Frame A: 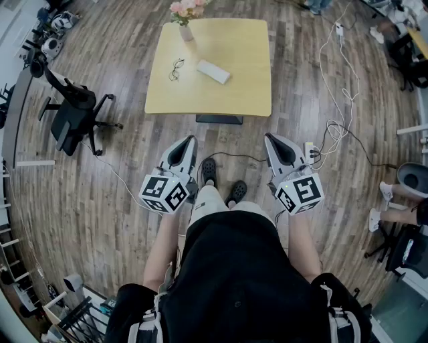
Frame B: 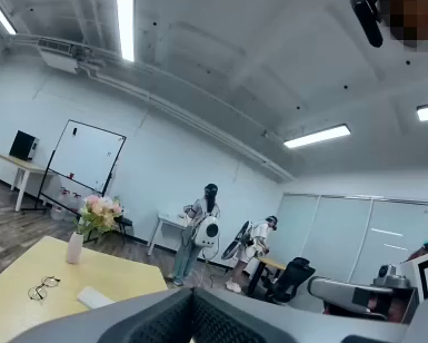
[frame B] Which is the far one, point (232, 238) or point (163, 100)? point (232, 238)
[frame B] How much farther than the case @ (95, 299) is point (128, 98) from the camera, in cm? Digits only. 331
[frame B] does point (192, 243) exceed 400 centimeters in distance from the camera no
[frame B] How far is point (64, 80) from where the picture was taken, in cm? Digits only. 305
